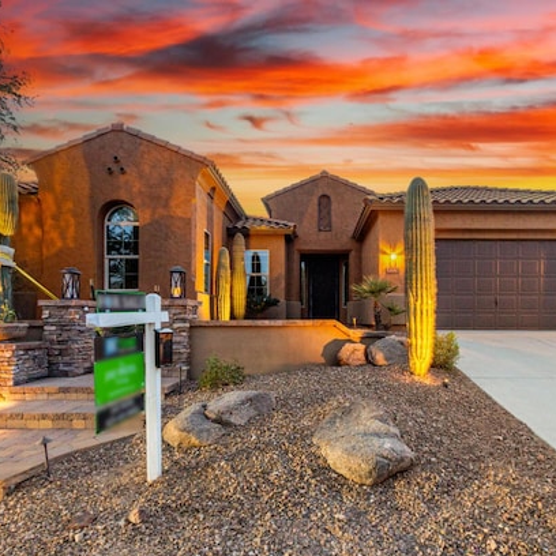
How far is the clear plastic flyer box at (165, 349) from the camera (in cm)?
350.1
